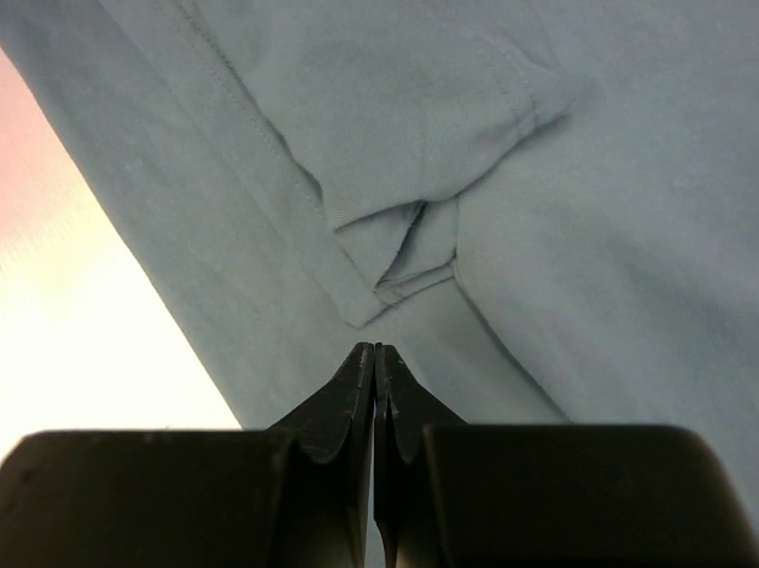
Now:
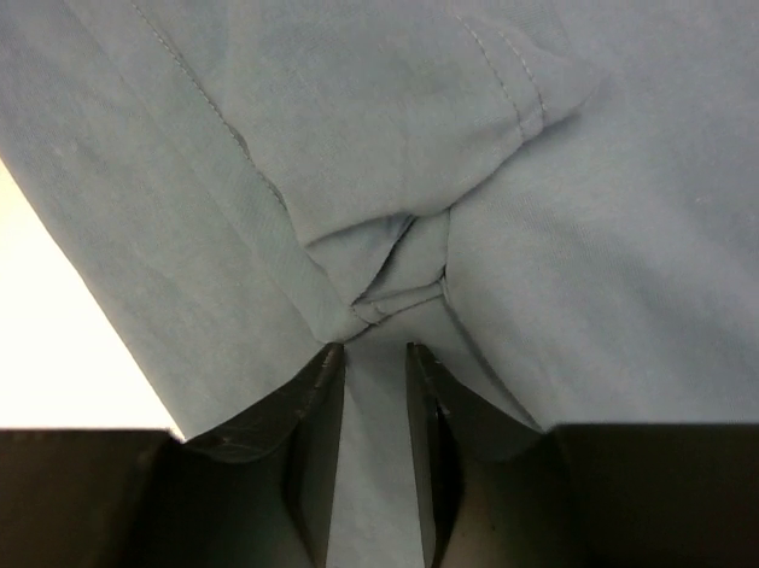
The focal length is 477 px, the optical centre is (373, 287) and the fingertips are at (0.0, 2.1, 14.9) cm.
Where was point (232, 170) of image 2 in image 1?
[270, 176]
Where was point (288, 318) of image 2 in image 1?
[319, 302]
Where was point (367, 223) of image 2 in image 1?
[388, 210]
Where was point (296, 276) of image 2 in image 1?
[325, 263]
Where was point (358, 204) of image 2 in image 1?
[383, 192]
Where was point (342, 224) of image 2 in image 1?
[368, 210]
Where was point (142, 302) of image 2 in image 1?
[196, 292]
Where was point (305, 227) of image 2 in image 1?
[336, 212]
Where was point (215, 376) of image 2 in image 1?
[257, 356]
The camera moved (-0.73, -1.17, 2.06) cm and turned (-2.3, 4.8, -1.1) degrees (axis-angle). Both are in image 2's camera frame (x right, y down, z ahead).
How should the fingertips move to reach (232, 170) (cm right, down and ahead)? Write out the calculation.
In image 1: (270, 176)
Lens distortion: small
With the camera's turn undone = (270, 176) rotated by (2.3, -4.8, 1.1) degrees = (228, 150)
Disparity in y = 150 − 170 = -20 px
Pixels from centre = 150 − 287 = -137 px
Depth = (focal length × move down − pixels from centre × move ahead) / disparity = (477 × (-1.17) − (-137) × 2.06) / (-20) = (-558.09 − (-282.22)) / (-20) = -275.87 / (-20) = 13.8 cm
Right of the camera = (x − centre x) × depth / focal length = (232 − 373) × 13.8 / 477 = -4.1 cm
Down from the camera = (y − centre y) × depth / focal length = (170 − 287) × 13.8 / 477 = -3.4 cm
From the fingertips = (right, down, depth) − fingertips = (-4.1, -3.4, 13.8) − (0.0, 2.1, 14.9) = (-4.1, -5.5, -1.1) cm
Between the fingers? no
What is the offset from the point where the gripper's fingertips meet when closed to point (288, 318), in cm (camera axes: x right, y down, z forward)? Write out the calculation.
In image 1: (319, 302)
Lens distortion: small
With the camera's turn undone = (319, 302) rotated by (2.3, -4.8, 1.1) degrees = (278, 281)
Disparity in y = 281 − 318 = -37 px
Pixels from centre = 281 − 287 = -6 px
Depth = (focal length × move down − pixels from centre × move ahead) / disparity = (477 × (-1.17) − (-6) × 2.06) / (-37) = (-558.09 − (-12.36)) / (-37) = -545.73 / (-37) = 14.7 cm
Right of the camera = (x − centre x) × depth / focal length = (288 − 373) × 14.7 / 477 = -2.6 cm
Down from the camera = (y − centre y) × depth / focal length = (318 − 287) × 14.7 / 477 = 1.0 cm
From the fingertips = (right, down, depth) − fingertips = (-2.6, 1.0, 14.7) − (0.0, 2.1, 14.9) = (-2.6, -1.1, -0.2) cm
Between the fingers? maybe
